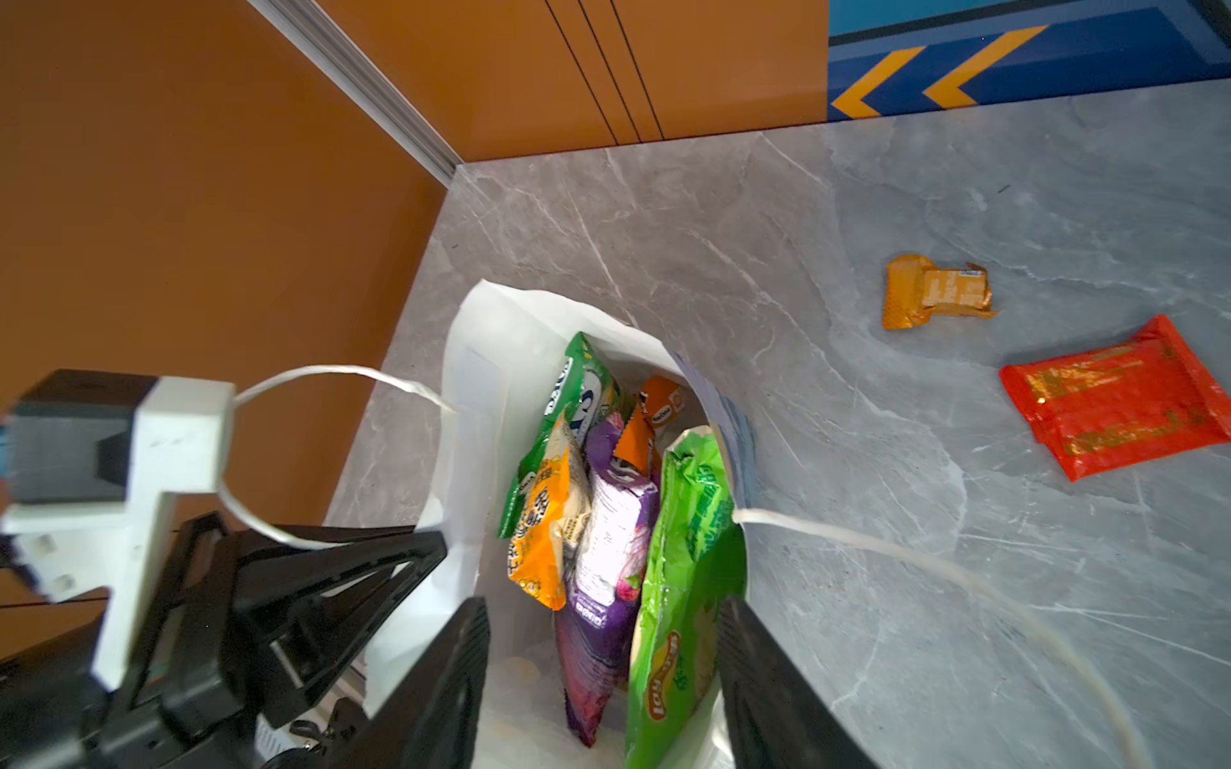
Hey, how wide's the yellow packet at column 545, row 540 (meters)? Just the number. 0.034
Next, the distance between the green packet at column 699, row 559 and the small orange packet at column 925, row 292. (in meters) Just the number. 0.316
What's farther from the viewpoint: the small orange packet at column 925, row 292 or the red packet at column 1109, row 388? small orange packet
Depth estimate for the yellow packet at column 545, row 540, please. (in meters) Just the number. 0.229
